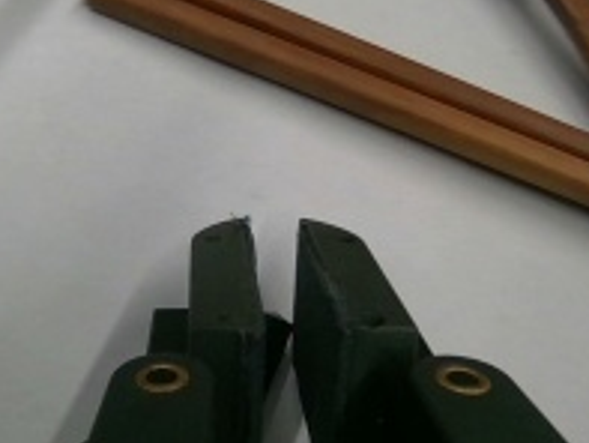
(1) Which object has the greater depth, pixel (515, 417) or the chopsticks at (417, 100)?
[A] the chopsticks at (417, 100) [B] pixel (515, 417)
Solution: A
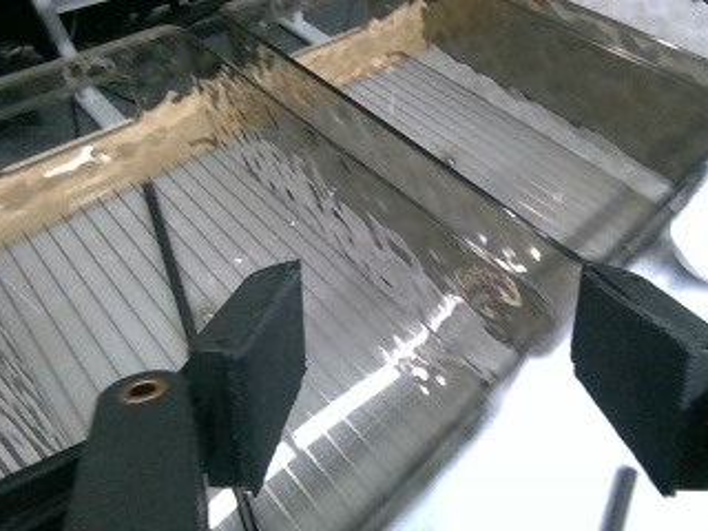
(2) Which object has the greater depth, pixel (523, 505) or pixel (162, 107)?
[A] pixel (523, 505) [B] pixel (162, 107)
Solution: B
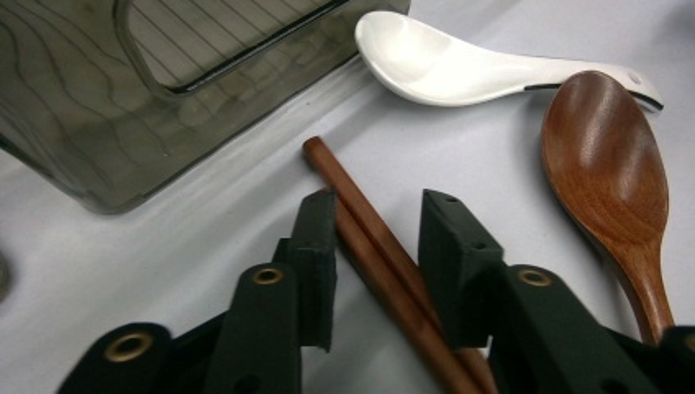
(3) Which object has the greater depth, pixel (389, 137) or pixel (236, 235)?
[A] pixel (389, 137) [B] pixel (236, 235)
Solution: A
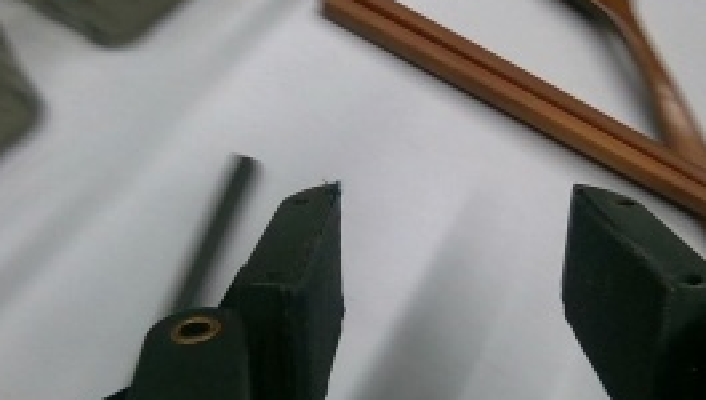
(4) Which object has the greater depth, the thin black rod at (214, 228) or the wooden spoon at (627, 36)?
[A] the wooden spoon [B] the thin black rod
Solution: A
